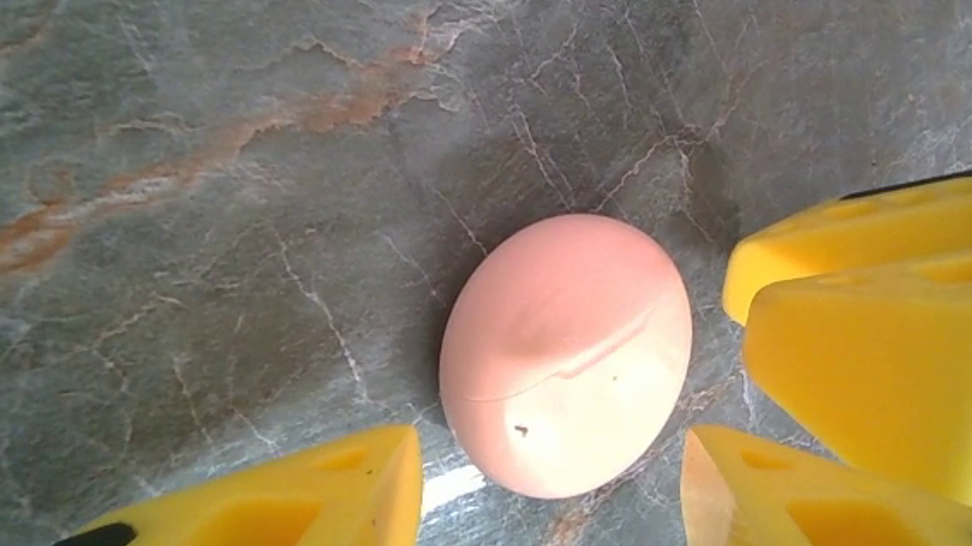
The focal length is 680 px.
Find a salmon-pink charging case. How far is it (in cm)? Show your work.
Pixel: (567, 342)
Endpoints: (501, 482), (629, 226)
Span in pixels = sqrt((629 - 501)**2 + (482 - 226)**2) = 286 px
Real span ~ 4.7 cm
Depth = focal length * real span / span in pixels = 680 * 4.7 / 286 = 11.2 cm
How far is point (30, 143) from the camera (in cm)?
7.8
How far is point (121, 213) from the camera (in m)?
0.085
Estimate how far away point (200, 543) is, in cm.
6.2
